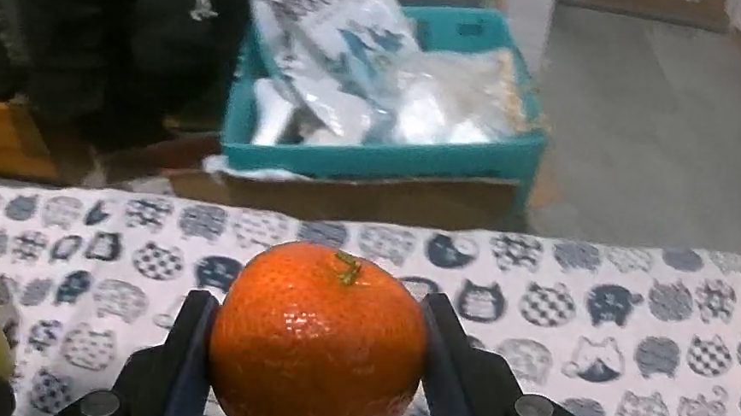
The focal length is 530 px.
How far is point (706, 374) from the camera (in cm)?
30.1
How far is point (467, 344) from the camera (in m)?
0.10
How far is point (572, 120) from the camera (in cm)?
107.8
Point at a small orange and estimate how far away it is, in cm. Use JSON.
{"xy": [317, 341], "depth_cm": 9.1}
